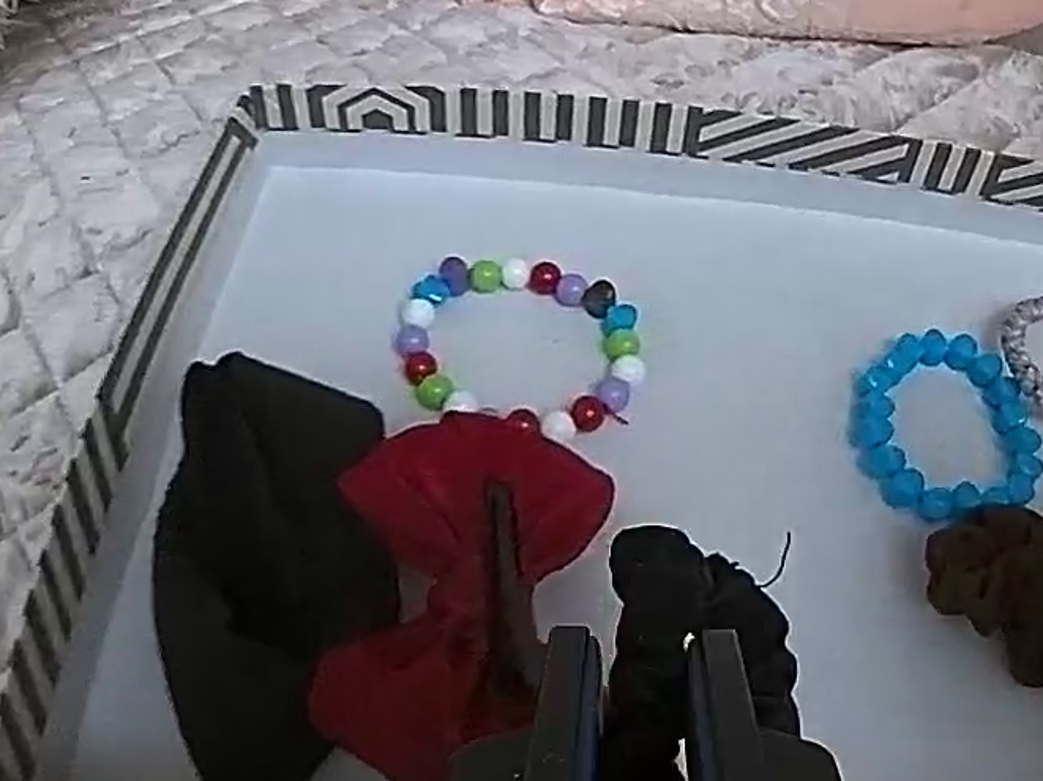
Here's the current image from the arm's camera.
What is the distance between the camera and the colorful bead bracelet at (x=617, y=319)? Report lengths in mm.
278
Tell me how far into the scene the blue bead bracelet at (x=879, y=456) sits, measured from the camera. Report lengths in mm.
261
